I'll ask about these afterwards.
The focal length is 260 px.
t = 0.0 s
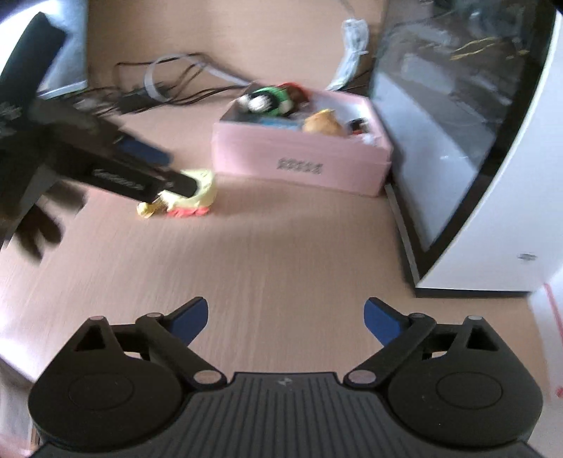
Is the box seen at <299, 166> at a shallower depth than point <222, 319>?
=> no
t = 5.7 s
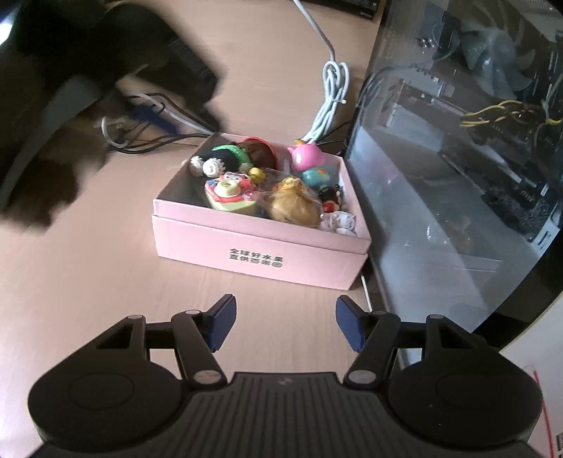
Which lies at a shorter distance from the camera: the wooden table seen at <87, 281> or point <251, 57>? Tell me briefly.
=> Should be the wooden table seen at <87, 281>.
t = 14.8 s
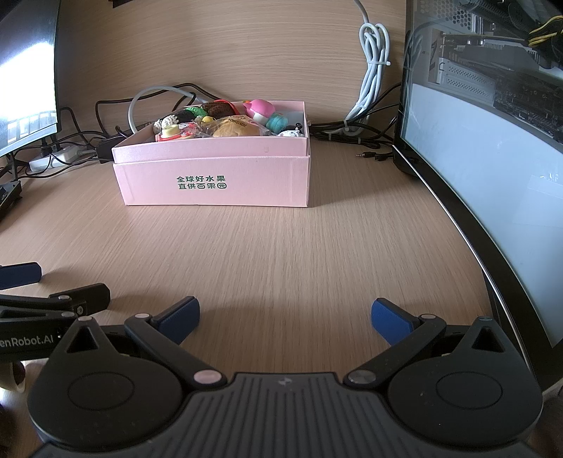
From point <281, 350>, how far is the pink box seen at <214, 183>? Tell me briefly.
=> Approximately 0.161 meters.
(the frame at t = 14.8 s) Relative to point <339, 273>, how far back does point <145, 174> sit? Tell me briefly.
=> by 0.046 meters
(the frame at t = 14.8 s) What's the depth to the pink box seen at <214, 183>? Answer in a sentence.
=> The depth is 0.235 meters.
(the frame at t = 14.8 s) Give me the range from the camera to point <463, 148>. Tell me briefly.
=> Estimated at 0.192 meters.
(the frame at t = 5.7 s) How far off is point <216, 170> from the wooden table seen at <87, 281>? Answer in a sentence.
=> I get 0.177 meters.
